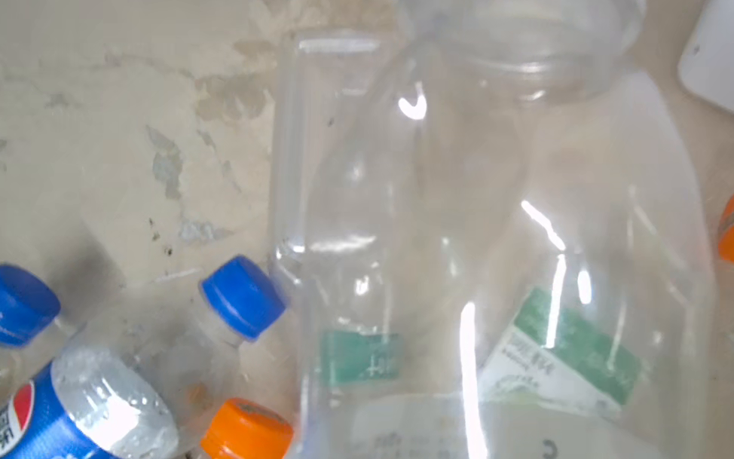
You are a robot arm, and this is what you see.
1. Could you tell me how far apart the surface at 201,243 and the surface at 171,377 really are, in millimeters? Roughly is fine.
81
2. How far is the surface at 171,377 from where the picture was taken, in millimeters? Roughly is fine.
209
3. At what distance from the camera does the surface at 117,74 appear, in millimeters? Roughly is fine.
312
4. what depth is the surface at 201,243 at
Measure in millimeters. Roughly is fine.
276
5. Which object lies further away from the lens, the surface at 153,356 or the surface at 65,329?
surface at 65,329
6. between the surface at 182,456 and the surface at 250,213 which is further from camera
surface at 250,213
